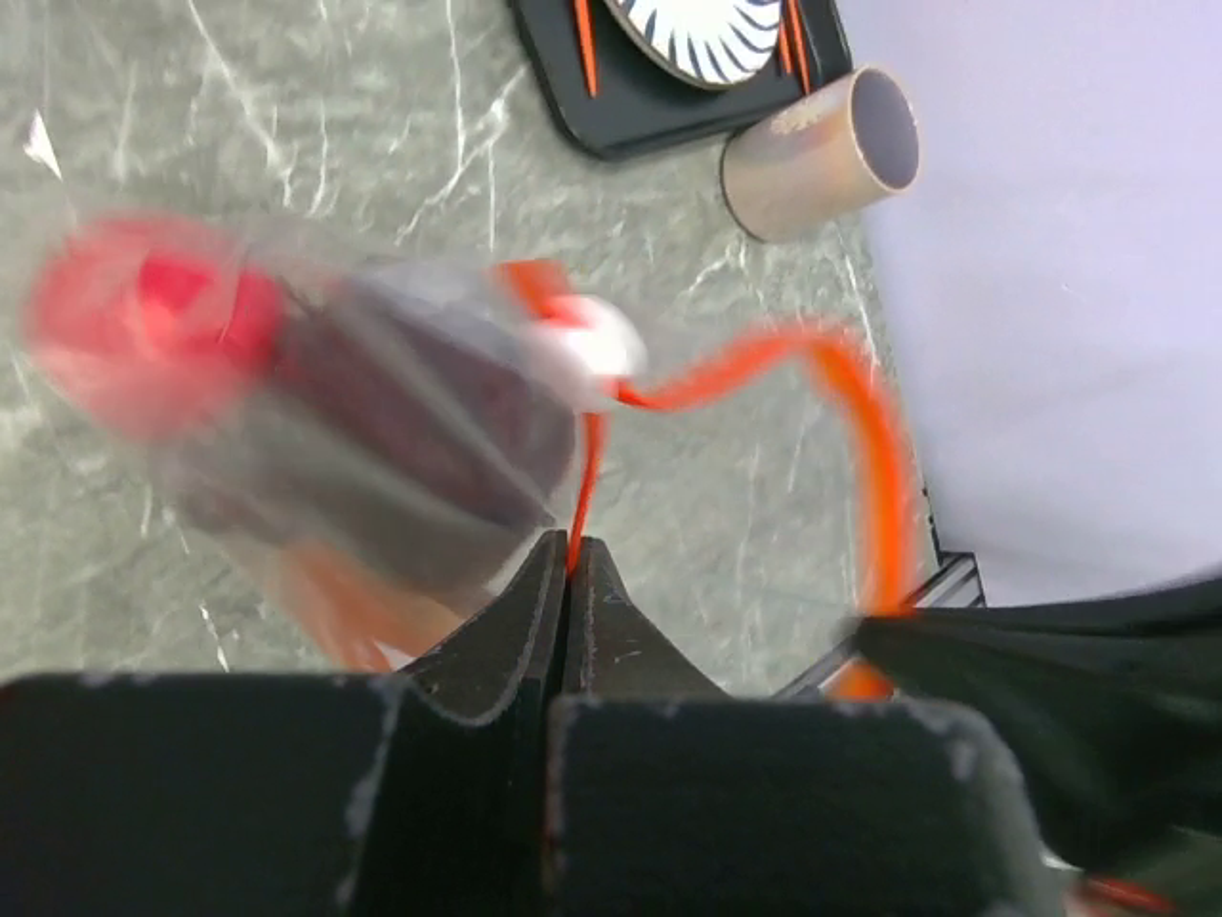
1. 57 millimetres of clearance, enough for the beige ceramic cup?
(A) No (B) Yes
A
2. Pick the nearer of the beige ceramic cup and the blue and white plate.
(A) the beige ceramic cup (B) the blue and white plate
A
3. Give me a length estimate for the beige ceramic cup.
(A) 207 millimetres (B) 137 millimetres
B
